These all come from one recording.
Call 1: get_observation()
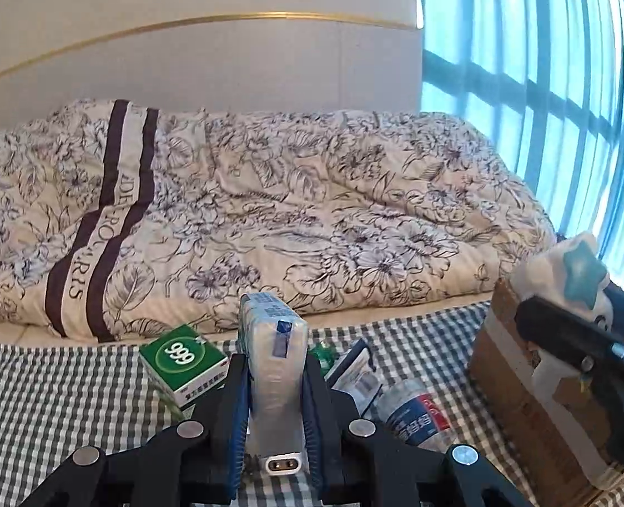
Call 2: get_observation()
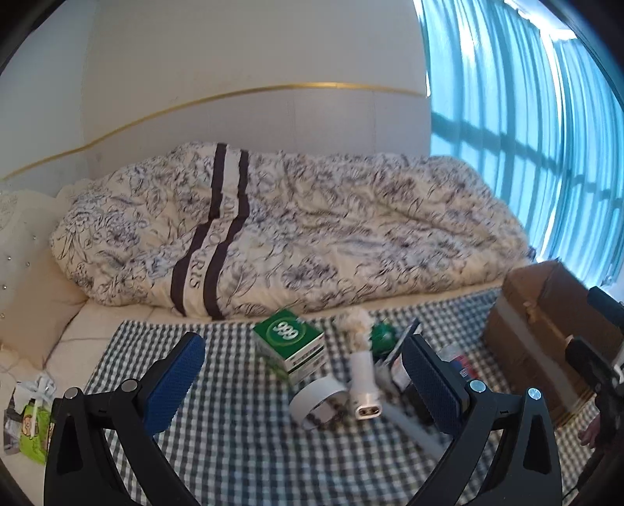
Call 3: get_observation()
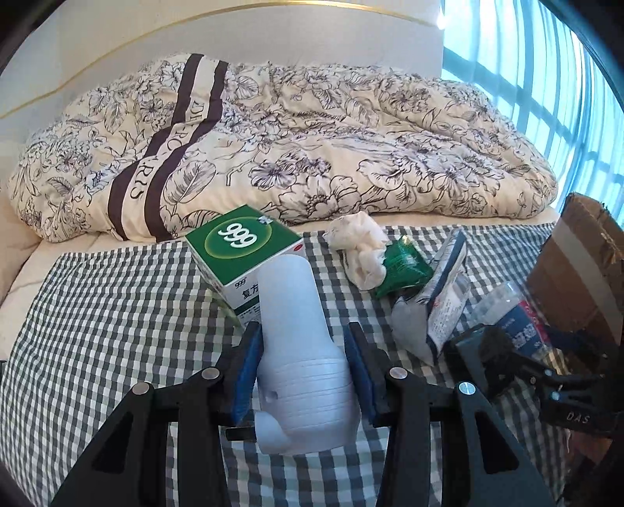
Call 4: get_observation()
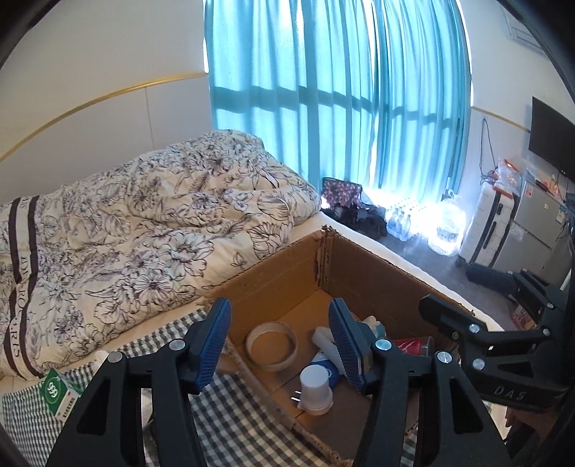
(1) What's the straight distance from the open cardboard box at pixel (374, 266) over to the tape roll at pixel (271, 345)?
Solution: ~20.8 cm
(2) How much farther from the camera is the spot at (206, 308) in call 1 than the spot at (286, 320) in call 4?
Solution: 9.5 cm
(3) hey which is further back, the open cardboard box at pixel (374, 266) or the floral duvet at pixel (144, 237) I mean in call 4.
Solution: the floral duvet
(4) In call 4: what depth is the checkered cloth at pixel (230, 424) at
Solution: ~24.4 cm
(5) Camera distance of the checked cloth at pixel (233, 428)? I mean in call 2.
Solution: ~28.7 cm
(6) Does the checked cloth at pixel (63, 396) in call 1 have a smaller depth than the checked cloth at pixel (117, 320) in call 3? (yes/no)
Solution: no
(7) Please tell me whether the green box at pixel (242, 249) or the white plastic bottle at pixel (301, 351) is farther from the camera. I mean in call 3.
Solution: the green box
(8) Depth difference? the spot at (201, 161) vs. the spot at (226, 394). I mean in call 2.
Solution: ~34.4 cm
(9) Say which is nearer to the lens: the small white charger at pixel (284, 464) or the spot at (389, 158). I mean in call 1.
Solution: the small white charger at pixel (284, 464)
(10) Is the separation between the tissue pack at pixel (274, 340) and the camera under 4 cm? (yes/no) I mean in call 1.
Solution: no
